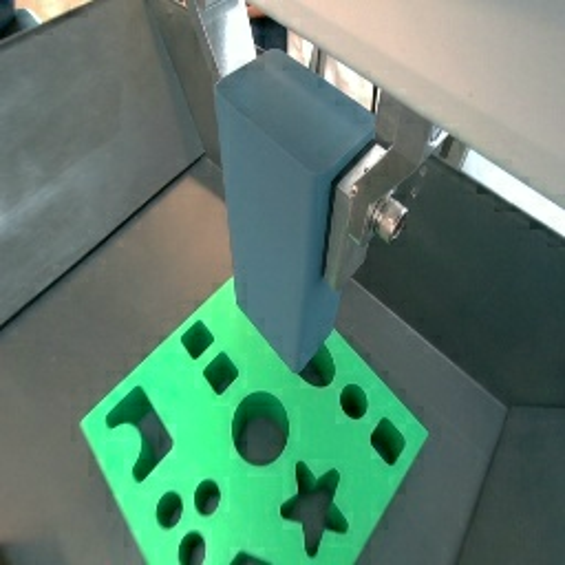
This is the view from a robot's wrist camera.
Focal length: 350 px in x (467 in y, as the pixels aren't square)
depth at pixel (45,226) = 436 millimeters
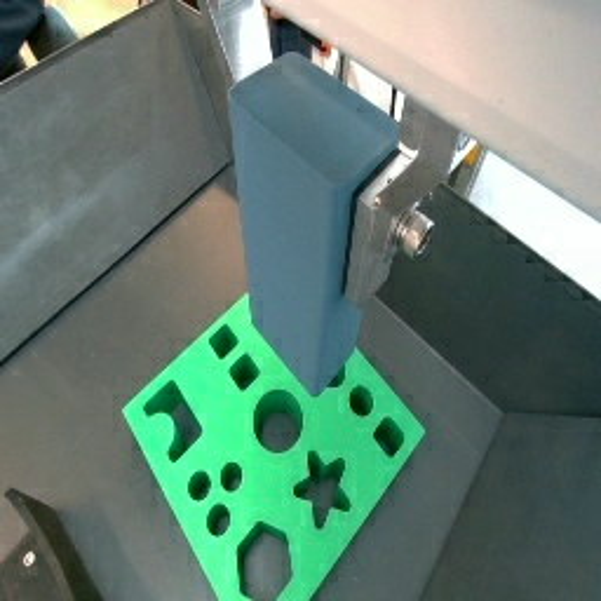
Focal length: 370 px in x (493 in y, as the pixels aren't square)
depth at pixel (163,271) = 527 millimeters
